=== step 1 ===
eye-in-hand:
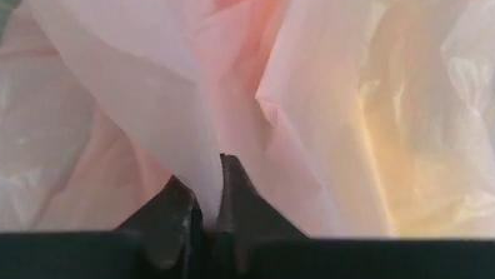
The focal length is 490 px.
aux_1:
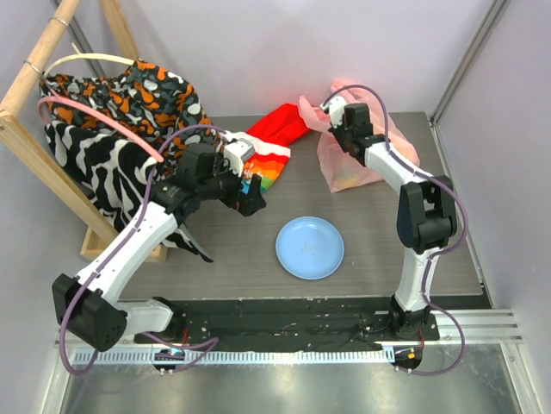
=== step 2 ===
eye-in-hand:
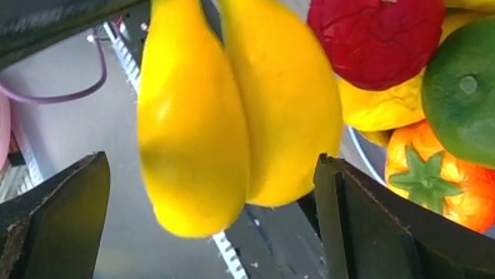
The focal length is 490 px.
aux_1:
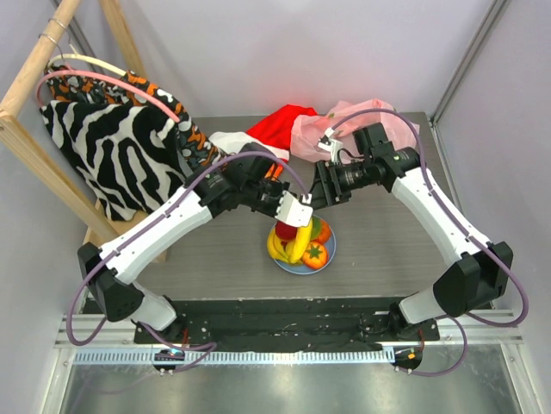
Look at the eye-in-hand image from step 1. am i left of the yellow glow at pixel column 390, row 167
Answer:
Yes.
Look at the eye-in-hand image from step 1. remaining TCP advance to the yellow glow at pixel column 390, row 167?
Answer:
Approximately 52 mm.
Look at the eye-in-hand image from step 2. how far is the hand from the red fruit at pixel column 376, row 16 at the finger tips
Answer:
Approximately 115 mm.
